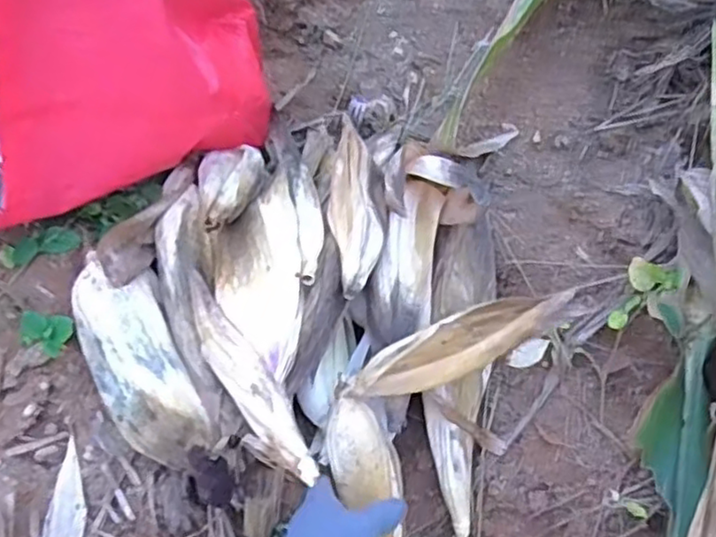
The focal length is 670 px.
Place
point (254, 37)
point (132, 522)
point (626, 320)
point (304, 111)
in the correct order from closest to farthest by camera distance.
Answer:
point (132, 522) → point (626, 320) → point (254, 37) → point (304, 111)

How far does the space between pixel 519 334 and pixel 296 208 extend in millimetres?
232

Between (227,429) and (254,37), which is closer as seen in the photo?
(227,429)

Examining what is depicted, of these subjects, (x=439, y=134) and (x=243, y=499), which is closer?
(x=243, y=499)

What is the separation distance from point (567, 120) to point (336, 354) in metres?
0.37

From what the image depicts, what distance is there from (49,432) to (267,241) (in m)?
0.26

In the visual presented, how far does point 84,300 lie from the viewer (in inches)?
23.04

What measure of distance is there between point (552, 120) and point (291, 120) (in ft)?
0.97

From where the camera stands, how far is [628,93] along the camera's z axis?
74.1 cm

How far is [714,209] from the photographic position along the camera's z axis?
54.5 cm

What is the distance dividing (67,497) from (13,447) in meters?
0.07

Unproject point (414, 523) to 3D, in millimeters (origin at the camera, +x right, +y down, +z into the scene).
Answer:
(53, 237, 628)

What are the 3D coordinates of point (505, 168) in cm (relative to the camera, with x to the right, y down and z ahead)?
(16.0, -10.8, 73.0)

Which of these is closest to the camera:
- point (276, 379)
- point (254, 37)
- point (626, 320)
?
point (276, 379)

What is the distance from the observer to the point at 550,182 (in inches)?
28.56

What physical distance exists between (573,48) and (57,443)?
2.212 feet

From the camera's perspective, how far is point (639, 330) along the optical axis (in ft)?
2.09

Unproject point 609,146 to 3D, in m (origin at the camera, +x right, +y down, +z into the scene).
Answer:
(0.271, -0.132, 0.726)

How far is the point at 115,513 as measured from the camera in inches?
21.59

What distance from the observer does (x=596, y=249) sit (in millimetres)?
669

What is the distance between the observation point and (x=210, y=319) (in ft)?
1.70

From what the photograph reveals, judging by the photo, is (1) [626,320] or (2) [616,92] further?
(2) [616,92]

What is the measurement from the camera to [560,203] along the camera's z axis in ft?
2.32
